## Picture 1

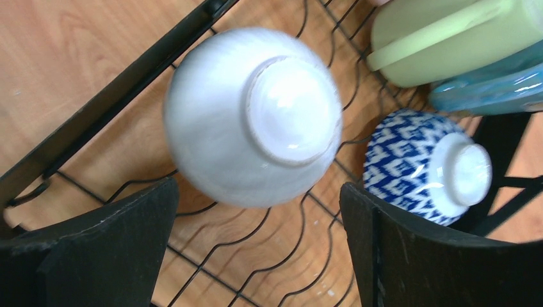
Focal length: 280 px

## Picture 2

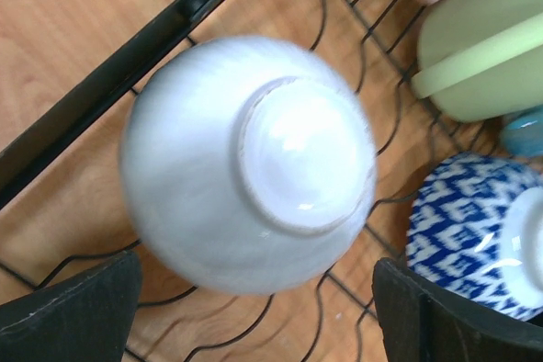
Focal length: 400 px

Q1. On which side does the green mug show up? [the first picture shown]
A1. right

